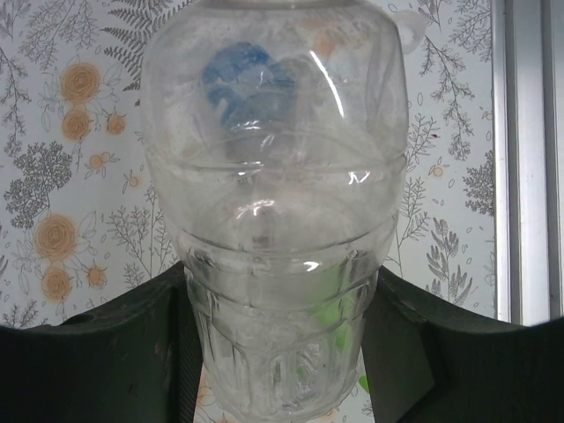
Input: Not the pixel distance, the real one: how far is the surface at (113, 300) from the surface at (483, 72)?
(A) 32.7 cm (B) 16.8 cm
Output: A
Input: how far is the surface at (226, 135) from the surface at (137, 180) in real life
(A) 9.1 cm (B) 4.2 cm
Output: A
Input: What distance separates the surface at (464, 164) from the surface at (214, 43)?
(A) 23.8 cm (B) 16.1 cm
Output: A
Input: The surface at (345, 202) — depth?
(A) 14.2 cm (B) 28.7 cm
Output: B
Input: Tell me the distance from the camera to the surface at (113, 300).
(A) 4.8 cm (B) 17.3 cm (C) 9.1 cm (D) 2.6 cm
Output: C
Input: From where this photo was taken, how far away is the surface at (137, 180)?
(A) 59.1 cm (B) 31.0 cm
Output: B
